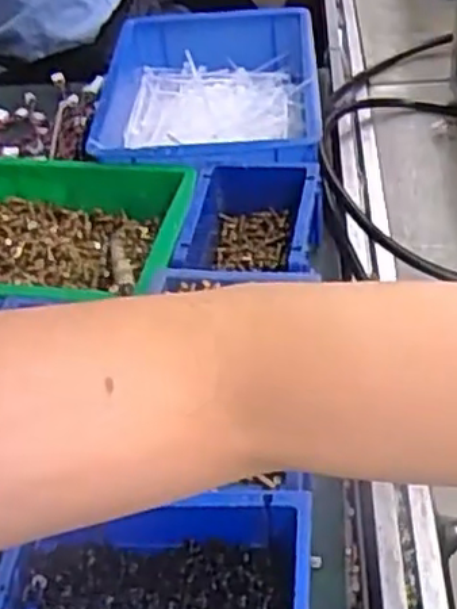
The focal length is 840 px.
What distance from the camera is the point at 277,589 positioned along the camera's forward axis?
0.443 meters

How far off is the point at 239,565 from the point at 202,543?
0.092 feet

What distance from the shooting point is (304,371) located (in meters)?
0.256

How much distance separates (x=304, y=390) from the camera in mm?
255

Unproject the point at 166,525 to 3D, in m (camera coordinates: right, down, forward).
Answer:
(-0.034, 0.126, 0.483)

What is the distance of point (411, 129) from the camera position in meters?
0.905

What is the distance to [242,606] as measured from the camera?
0.444 meters

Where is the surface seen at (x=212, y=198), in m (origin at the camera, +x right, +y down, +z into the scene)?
(-0.013, -0.092, 0.725)

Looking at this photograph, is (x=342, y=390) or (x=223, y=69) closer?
(x=342, y=390)

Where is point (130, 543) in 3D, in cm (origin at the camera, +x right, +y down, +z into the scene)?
(-5.5, 13.7, 48.7)

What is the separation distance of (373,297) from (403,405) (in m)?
0.036

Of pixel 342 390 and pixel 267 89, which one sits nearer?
pixel 342 390

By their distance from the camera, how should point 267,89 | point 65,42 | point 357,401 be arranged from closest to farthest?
1. point 357,401
2. point 267,89
3. point 65,42

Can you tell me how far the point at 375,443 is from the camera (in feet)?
0.838

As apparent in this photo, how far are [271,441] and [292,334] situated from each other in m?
0.035

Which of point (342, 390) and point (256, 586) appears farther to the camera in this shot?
point (256, 586)

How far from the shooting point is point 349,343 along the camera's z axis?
253mm

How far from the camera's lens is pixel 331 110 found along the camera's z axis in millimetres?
911

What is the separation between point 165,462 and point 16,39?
124.0cm

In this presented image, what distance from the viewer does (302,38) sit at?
0.930 m

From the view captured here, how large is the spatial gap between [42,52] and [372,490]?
1041 millimetres

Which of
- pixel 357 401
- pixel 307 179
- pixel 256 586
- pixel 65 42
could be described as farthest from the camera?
pixel 65 42

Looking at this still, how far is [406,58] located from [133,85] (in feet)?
1.093
